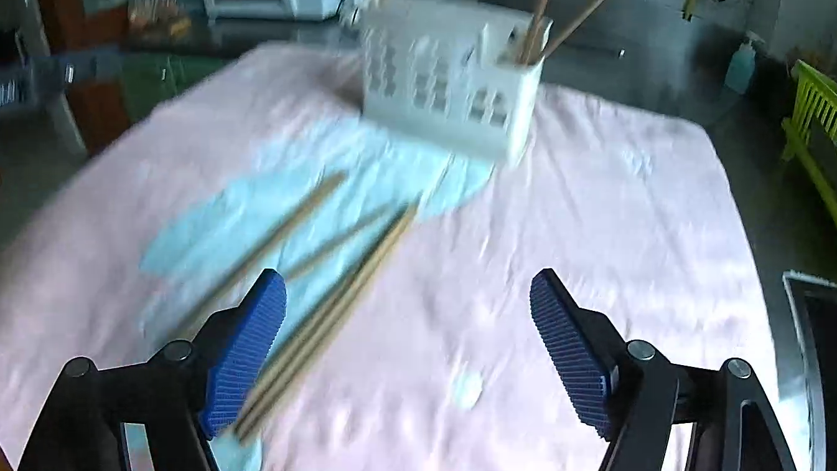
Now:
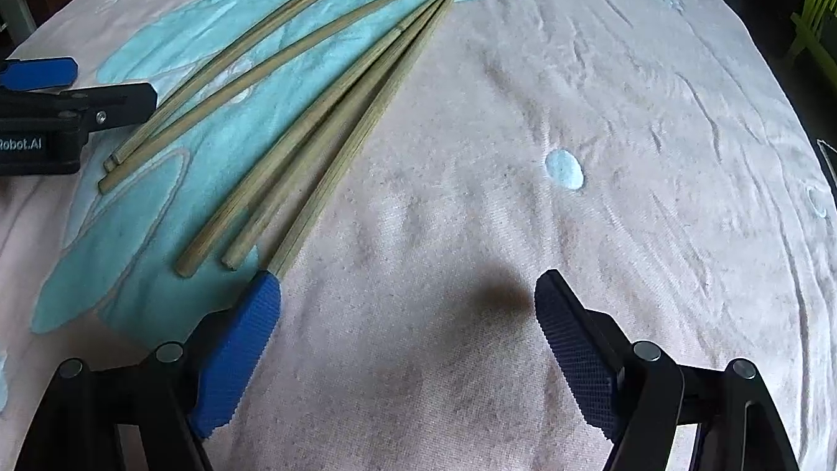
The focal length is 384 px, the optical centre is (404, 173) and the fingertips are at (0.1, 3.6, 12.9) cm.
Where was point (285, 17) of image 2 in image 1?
[282, 237]
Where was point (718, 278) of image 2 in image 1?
[579, 465]
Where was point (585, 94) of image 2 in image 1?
[502, 320]
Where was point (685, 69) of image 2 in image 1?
[622, 262]
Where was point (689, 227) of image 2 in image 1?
[562, 428]
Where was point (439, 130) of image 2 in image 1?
[379, 356]
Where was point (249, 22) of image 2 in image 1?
[255, 238]
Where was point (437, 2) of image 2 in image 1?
[399, 227]
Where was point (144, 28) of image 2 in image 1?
[173, 221]
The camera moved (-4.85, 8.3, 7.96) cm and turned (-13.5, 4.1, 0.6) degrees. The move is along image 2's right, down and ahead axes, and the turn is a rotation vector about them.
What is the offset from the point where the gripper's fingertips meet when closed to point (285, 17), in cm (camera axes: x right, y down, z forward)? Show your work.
In image 1: (282, 237)
Lens distortion: too large to triangulate
Estimated depth ≈ 22.1 cm
Right of the camera ≈ -7.6 cm
Down from the camera ≈ -9.9 cm
From the fingertips = (right, down, depth) − fingertips = (-7.6, -9.9, 22.1) − (0.1, 3.6, 12.9) = (-7.7, -13.5, 9.2) cm
Between the fingers? no
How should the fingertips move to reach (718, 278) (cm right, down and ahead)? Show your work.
In image 1: (579, 465)
Lens distortion: too large to triangulate
Estimated depth ≈ 12.5 cm
Right of the camera ≈ 14.1 cm
Down from the camera ≈ 4.7 cm
From the fingertips = (right, down, depth) − fingertips = (14.1, 4.7, 12.5) − (0.1, 3.6, 12.9) = (14.0, 1.1, -0.4) cm
Between the fingers? no
